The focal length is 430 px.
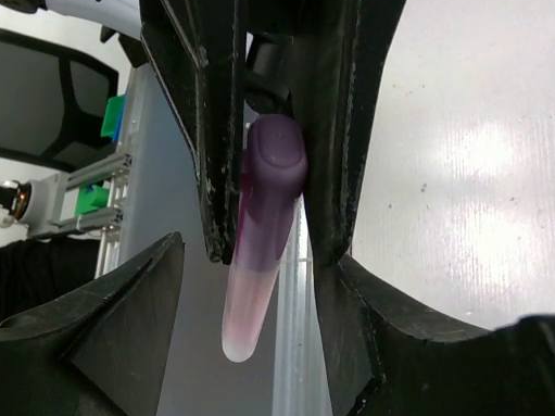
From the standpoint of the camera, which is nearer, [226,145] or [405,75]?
[226,145]

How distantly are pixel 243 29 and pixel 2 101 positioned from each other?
149.3 cm

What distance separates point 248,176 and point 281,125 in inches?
0.58

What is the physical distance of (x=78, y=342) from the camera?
0.068 metres

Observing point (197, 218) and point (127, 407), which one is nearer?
point (127, 407)

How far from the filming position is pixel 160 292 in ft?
0.387

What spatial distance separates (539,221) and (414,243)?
11.2cm

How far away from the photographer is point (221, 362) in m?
0.576

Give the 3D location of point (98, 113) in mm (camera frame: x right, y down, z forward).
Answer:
(-637, -336, 1479)

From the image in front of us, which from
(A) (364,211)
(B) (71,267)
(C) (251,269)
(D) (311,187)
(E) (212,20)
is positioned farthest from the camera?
(B) (71,267)

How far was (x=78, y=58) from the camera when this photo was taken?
4.757 feet

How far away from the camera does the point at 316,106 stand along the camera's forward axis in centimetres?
9.8

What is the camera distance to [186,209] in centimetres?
70.9

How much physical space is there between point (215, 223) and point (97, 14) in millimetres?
385

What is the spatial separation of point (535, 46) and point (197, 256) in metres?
0.504

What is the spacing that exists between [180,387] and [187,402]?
0.025 metres

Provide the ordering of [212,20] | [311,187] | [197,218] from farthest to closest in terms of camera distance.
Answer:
[197,218], [311,187], [212,20]

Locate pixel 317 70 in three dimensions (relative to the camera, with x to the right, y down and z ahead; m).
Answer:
(0.009, -0.032, 0.099)

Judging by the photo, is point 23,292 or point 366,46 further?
point 23,292

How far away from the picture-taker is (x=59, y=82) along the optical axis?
1394 millimetres

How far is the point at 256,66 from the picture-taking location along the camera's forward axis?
460 mm

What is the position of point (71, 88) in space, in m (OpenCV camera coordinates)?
(-0.710, -0.411, 1.422)

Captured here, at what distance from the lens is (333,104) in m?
0.088
